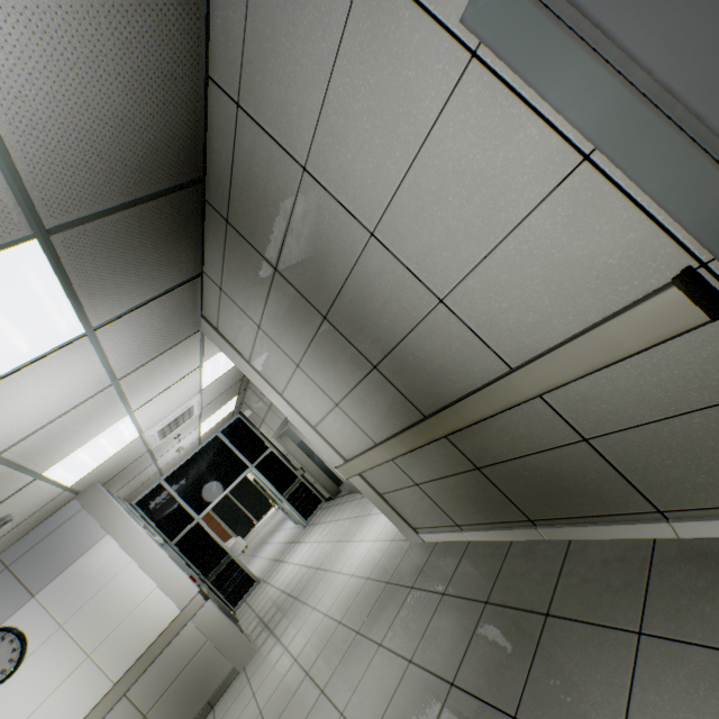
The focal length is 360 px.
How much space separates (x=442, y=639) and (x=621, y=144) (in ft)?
9.47

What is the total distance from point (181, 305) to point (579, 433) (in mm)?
3258

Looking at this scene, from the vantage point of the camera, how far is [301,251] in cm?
223

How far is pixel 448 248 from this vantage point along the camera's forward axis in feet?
5.28

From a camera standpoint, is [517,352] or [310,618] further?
[310,618]

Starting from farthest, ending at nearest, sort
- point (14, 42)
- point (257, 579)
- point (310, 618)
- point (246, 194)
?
point (257, 579) → point (310, 618) → point (246, 194) → point (14, 42)

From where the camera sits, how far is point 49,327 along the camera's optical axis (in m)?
2.32

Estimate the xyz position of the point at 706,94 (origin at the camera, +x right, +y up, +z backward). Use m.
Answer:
(0.87, 0.67, -0.91)

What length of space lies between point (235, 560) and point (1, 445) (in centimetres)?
656

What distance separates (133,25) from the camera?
145 centimetres

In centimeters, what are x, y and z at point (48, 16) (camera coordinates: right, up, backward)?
(-108, 119, -125)

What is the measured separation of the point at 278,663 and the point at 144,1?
5.63 meters

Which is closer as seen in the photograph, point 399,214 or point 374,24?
point 374,24

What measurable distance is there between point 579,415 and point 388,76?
166cm

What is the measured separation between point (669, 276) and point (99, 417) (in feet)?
15.2

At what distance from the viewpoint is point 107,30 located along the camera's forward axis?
1.40 meters

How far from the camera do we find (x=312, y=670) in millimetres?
3438

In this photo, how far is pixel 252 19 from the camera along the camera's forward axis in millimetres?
1545

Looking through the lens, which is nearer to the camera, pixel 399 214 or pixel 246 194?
pixel 399 214

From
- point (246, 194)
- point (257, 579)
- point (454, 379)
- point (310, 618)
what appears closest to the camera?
point (454, 379)

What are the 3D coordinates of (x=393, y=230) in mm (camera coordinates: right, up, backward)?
(165, 620, -1733)

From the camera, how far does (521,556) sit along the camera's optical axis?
2.45 metres

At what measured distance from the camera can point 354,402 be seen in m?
2.94
